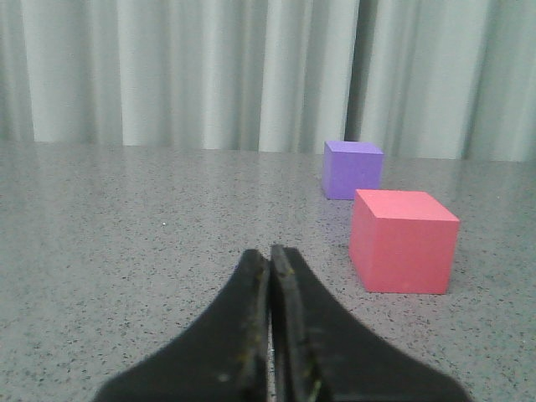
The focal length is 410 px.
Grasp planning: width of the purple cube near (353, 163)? I'd put it at 7 cm.
